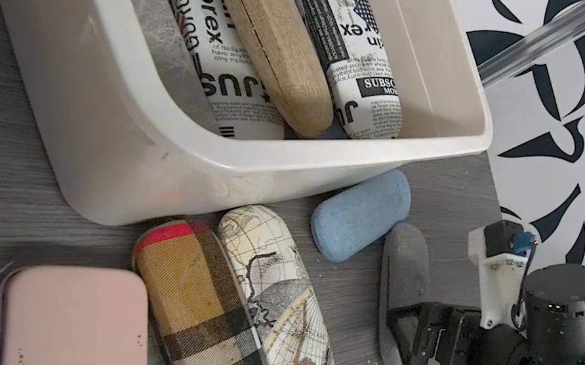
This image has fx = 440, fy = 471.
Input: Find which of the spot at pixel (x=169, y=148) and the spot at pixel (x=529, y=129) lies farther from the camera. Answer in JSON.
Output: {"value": "spot at pixel (x=529, y=129)"}
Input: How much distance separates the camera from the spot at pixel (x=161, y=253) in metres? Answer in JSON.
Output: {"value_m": 0.313}
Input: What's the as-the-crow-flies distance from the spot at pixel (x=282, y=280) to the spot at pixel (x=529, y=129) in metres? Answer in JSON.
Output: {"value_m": 0.658}
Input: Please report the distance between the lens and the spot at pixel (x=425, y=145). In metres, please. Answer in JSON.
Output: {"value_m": 0.297}
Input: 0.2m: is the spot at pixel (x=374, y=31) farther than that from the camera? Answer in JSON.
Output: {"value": true}
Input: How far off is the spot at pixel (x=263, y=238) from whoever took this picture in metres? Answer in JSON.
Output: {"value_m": 0.361}
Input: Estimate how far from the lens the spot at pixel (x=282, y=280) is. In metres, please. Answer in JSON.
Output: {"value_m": 0.357}
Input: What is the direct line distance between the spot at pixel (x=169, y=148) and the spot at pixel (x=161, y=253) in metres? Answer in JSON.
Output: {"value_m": 0.140}
